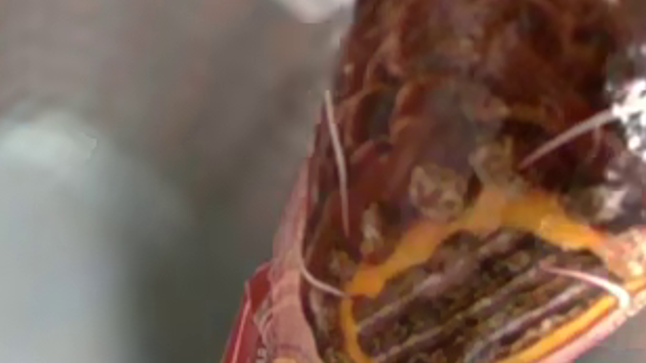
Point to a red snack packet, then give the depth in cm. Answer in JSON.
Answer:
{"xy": [508, 137], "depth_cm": 5.7}

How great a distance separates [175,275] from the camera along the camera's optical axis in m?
0.418

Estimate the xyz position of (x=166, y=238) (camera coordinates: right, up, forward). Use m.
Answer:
(-0.097, -0.035, 0.426)

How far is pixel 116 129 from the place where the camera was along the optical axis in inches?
16.64

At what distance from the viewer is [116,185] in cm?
42.8

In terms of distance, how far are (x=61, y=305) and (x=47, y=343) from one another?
0.022 meters

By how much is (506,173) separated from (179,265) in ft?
1.254

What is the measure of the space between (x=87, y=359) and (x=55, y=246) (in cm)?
6.9

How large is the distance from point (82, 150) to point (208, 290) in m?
0.117

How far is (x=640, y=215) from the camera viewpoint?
5.6 centimetres

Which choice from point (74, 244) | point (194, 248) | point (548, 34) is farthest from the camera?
point (194, 248)

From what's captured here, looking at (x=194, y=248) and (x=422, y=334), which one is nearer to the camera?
(x=422, y=334)

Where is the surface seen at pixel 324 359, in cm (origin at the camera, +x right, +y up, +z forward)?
(0.0, -1.8, 6.8)

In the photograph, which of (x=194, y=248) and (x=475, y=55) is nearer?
(x=475, y=55)

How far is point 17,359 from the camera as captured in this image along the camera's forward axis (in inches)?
14.32

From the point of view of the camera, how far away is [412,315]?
0.063m

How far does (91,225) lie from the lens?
410 mm

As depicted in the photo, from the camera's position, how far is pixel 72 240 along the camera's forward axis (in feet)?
1.320
